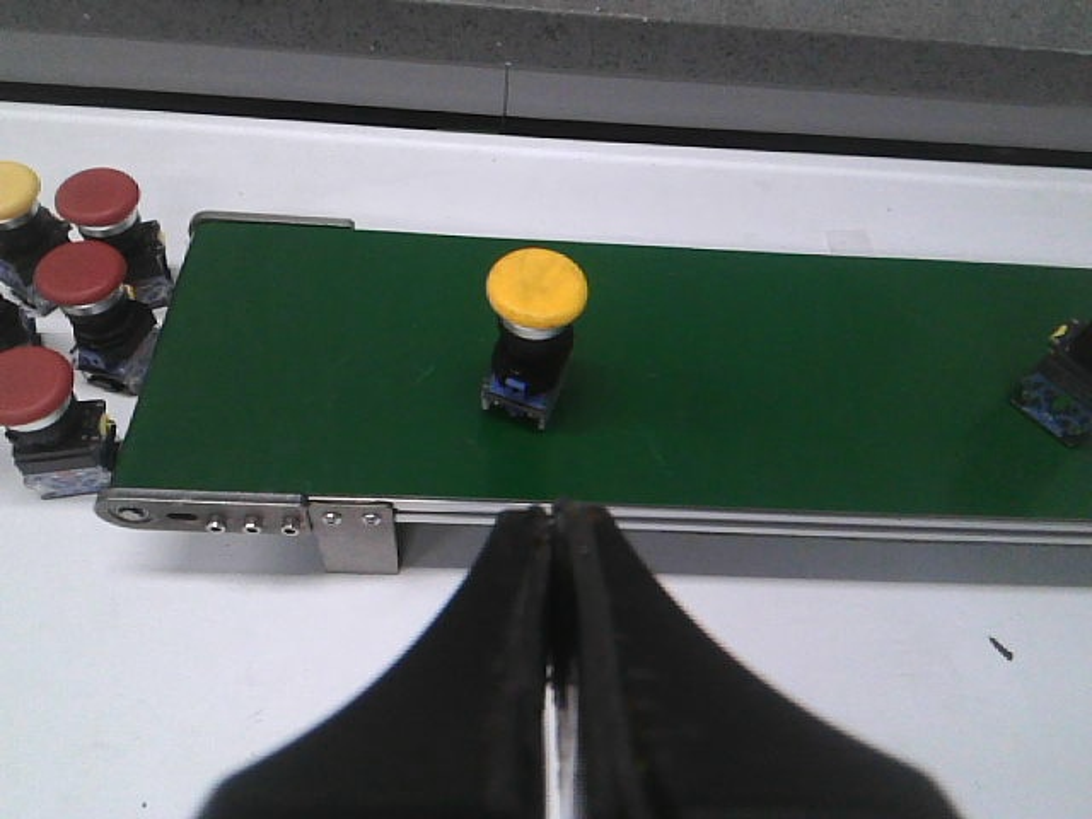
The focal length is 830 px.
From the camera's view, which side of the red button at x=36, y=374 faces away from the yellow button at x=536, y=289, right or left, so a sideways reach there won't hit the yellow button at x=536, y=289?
left
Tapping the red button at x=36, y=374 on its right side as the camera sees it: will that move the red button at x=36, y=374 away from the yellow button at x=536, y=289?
yes
